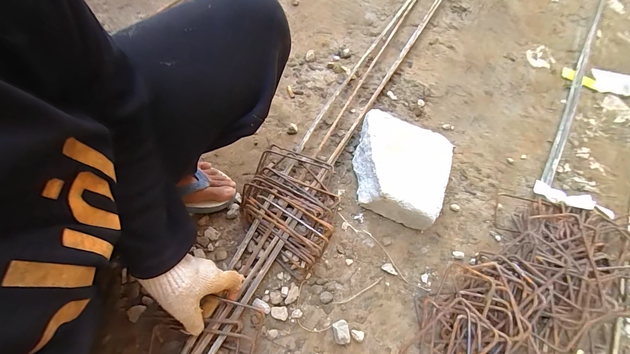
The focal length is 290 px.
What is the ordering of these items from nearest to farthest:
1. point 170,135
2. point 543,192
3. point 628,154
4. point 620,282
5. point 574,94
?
point 170,135 < point 620,282 < point 543,192 < point 628,154 < point 574,94

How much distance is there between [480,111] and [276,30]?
0.666 metres

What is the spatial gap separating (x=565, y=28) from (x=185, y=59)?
49.37 inches

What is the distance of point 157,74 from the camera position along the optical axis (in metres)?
0.325

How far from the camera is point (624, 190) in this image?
665mm

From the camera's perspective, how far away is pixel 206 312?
43.2 cm

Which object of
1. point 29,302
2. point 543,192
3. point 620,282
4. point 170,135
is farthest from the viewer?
point 543,192

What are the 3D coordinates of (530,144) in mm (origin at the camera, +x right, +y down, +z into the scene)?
(551, -84, 750)

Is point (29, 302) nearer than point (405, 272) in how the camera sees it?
Yes

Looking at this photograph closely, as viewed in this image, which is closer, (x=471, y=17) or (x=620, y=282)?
(x=620, y=282)

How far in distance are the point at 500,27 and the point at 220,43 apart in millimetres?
1032

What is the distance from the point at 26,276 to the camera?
0.165m

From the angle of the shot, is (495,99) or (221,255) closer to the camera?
(221,255)

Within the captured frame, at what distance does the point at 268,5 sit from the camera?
35.2cm

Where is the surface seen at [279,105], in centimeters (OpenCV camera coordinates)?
(-8.8, -17.7, 72.7)

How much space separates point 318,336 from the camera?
476mm

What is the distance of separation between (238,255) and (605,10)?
4.850ft

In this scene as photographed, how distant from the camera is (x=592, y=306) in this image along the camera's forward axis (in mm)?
441

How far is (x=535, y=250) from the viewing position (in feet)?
1.663

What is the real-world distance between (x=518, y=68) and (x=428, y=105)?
1.216 feet

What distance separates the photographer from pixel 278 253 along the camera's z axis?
0.518 m

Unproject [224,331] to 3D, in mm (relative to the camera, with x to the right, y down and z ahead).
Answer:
(-132, 227, 429)

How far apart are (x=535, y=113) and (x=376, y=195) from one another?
592 millimetres
